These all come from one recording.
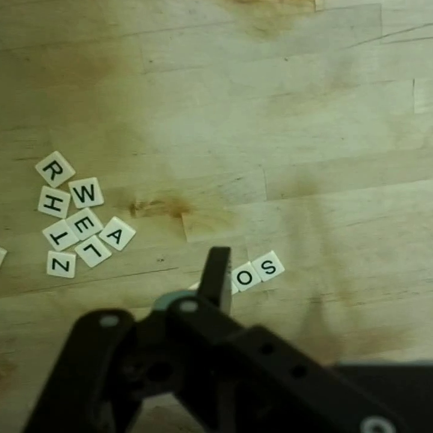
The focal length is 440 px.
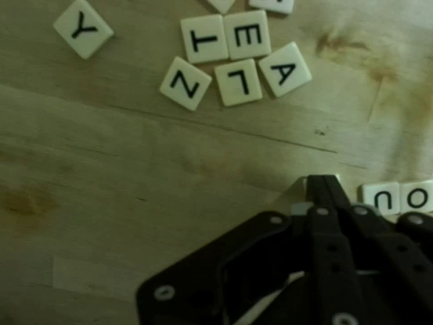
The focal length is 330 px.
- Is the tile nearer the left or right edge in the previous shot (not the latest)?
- Left
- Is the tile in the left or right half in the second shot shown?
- Right
